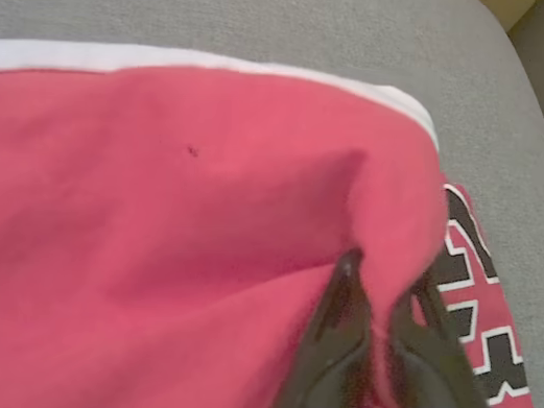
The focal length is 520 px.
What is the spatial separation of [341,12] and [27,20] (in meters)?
0.159

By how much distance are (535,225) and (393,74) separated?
117 mm

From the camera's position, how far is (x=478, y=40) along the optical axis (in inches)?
13.58

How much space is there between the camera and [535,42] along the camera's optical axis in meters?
0.530

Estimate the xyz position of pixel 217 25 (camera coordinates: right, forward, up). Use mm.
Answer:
(-25, 264, 87)

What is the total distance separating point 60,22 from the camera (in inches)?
9.36

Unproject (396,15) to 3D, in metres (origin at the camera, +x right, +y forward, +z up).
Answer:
(0.078, 0.320, 0.119)

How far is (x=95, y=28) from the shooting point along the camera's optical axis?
24.1cm

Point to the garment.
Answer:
(17,274)

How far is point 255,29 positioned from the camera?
270 mm

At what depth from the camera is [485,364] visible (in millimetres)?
192

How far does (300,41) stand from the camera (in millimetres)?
277

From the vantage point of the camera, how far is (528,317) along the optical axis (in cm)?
23.6
